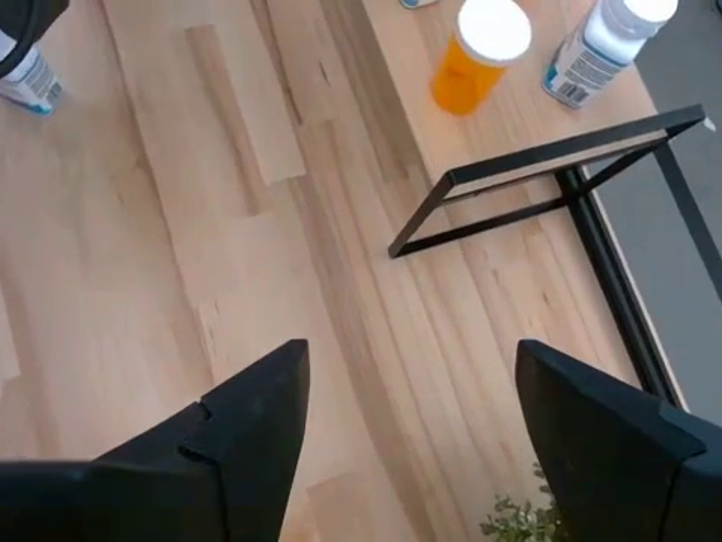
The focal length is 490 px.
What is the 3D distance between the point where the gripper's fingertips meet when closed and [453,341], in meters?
0.361

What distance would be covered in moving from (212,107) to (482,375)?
36.0 cm

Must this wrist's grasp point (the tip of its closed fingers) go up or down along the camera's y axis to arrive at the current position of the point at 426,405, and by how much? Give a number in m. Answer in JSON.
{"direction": "down", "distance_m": 0.103}

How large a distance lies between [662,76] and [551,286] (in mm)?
1607

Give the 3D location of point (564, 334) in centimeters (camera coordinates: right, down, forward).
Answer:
(20.2, 6.3, 47.8)

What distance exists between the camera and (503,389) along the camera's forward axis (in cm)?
45.6

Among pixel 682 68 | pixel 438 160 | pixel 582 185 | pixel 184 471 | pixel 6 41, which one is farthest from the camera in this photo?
pixel 682 68

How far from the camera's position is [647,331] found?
479 millimetres

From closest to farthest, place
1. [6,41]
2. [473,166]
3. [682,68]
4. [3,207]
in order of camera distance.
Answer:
[473,166] < [6,41] < [3,207] < [682,68]

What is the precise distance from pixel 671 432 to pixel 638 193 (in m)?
1.725

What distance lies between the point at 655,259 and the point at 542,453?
166.3 centimetres

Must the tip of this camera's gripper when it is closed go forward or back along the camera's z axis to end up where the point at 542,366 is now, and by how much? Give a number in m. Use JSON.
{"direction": "back", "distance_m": 0.017}

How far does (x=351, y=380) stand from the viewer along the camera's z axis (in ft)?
1.430

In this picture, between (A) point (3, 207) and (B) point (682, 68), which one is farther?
(B) point (682, 68)

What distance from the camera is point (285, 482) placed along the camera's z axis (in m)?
0.086

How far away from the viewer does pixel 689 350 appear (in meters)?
1.452

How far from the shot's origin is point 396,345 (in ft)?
1.472

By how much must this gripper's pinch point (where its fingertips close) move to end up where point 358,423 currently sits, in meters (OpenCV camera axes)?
(-0.015, 0.115, 0.320)

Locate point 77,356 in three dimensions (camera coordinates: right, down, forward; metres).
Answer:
(-0.232, 0.070, 0.403)

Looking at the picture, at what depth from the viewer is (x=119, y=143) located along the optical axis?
447mm

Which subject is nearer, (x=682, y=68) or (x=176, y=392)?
(x=176, y=392)

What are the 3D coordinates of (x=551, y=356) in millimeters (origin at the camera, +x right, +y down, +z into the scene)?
(37, 16, 93)

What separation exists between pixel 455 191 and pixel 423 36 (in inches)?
4.99

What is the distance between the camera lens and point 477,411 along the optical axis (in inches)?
17.63

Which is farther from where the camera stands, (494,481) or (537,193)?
(537,193)

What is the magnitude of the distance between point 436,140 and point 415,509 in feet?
1.013

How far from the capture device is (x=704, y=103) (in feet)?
5.466
